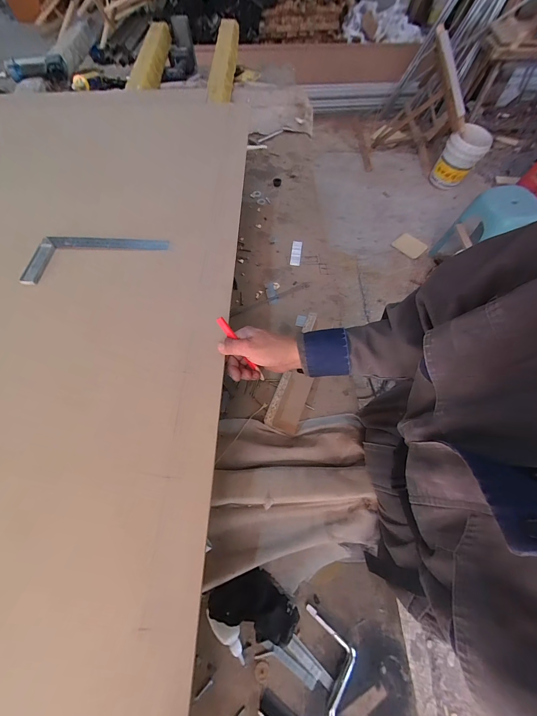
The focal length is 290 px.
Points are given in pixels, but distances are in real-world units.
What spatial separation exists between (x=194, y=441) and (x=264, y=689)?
0.41 meters

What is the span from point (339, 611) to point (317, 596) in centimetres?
4.2

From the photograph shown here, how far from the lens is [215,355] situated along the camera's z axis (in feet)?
1.48

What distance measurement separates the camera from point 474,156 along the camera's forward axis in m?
2.08

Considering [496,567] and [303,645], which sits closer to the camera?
[496,567]

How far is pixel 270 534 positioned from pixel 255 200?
99.6cm

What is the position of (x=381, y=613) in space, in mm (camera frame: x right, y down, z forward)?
(190, 430, 482)

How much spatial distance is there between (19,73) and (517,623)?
1876 millimetres

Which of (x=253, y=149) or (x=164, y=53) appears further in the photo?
(x=164, y=53)

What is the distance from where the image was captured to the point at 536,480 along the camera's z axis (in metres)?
0.18

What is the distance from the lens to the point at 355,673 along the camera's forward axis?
44.4 cm

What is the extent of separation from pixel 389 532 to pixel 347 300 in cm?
164.3

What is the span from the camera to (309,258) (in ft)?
2.85

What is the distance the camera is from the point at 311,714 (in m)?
0.43

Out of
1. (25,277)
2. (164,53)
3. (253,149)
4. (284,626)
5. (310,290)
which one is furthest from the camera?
(164,53)

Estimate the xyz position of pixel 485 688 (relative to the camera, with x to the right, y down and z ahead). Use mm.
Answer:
(140, 213, 184)

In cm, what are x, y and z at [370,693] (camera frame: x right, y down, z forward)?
(15.5, 51.1, 43.5)

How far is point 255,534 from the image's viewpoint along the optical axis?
50.2 centimetres

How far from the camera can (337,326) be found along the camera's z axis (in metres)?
0.74

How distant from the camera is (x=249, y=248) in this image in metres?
0.89

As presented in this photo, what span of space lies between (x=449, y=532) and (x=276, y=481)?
0.29 meters

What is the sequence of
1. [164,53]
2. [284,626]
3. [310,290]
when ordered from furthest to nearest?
[164,53], [310,290], [284,626]

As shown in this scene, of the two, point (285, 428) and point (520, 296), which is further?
point (285, 428)
